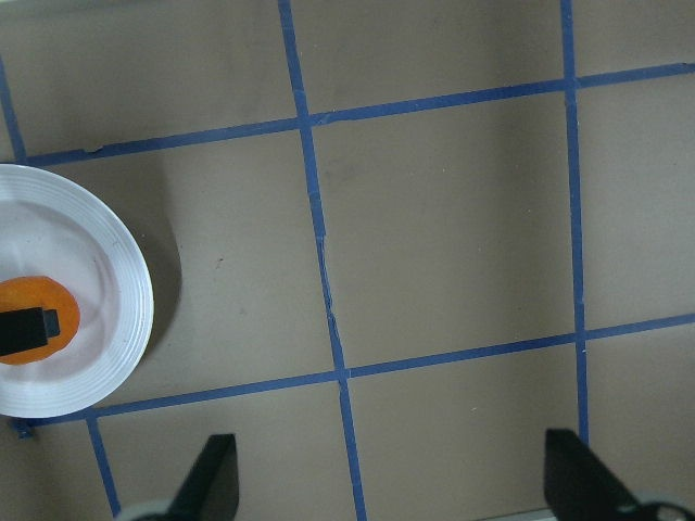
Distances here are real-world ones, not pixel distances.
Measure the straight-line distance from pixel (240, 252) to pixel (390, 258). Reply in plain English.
Just about 13.9 cm.

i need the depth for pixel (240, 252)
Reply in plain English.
Approximately 46.0 cm.

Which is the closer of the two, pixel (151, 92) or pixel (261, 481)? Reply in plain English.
Pixel (151, 92) is the nearer one.

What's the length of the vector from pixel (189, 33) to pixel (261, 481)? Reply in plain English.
~42.9 cm

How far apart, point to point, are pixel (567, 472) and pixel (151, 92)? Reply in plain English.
~42.2 cm

